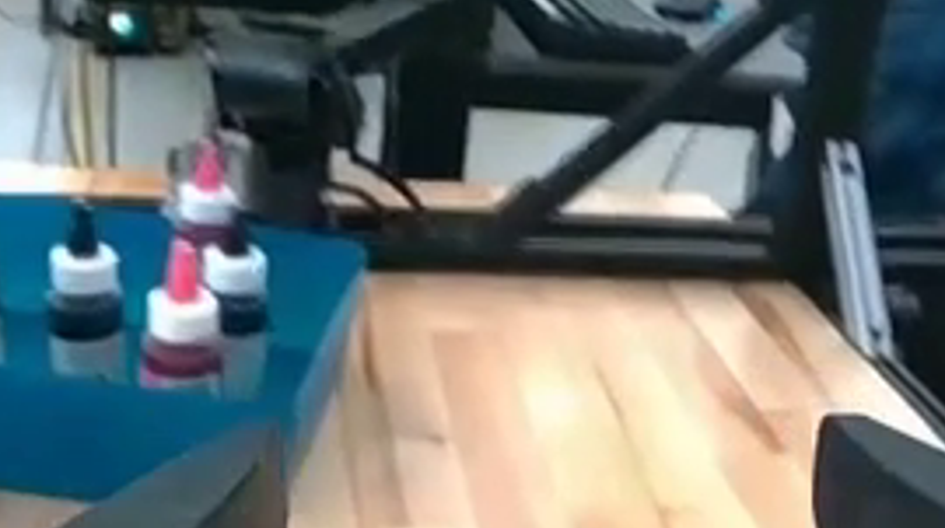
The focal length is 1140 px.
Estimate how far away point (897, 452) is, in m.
0.096
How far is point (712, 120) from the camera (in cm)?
110.0
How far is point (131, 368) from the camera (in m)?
0.594
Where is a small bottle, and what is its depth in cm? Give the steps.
Location: (180, 365)
Edge pixels: (180, 239), (180, 386)
Span in pixels = 386 - 239 = 147 px
Real span: about 6.2 cm
Distance = focal length * real span / span in pixels = 1140 * 6.2 / 147 = 48.1 cm
